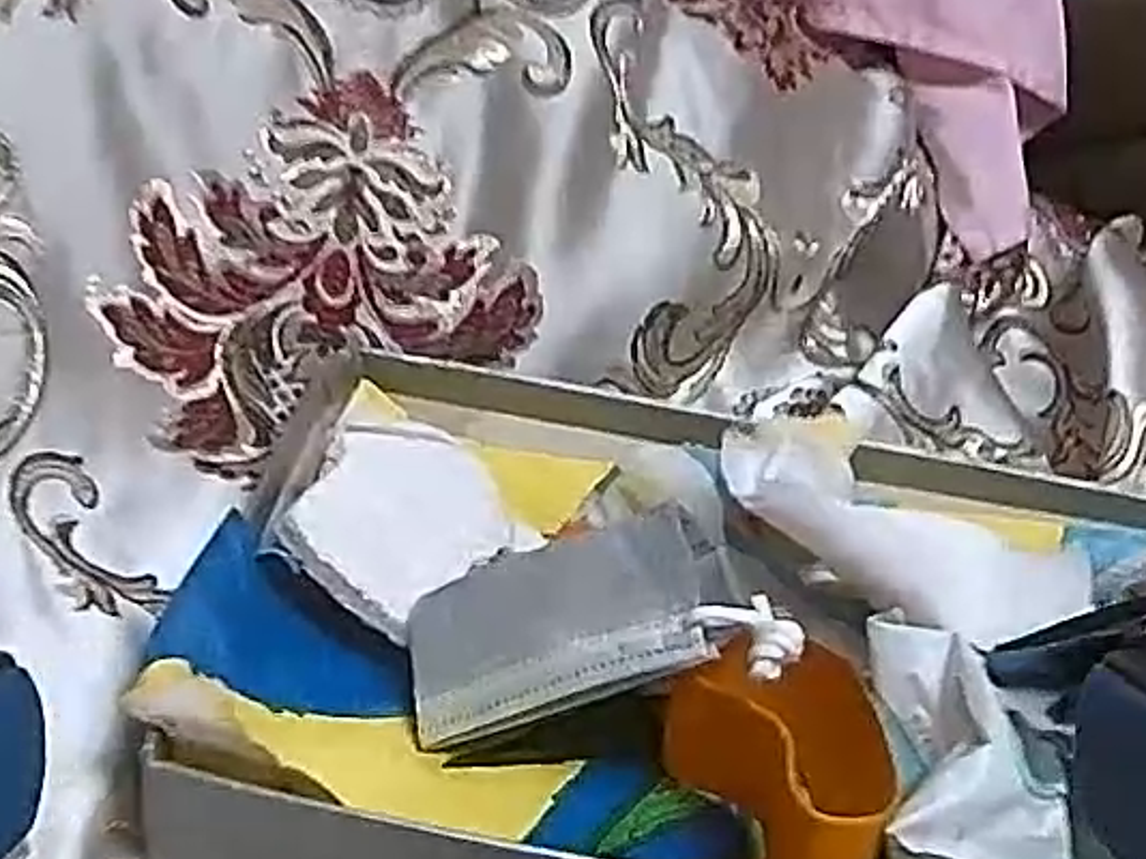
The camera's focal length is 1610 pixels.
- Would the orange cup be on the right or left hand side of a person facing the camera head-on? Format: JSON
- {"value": "left"}
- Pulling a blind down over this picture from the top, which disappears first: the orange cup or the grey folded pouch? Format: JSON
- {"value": "the grey folded pouch"}
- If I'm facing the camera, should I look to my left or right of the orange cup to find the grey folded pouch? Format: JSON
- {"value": "right"}
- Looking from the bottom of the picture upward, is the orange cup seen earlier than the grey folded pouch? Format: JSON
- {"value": "yes"}
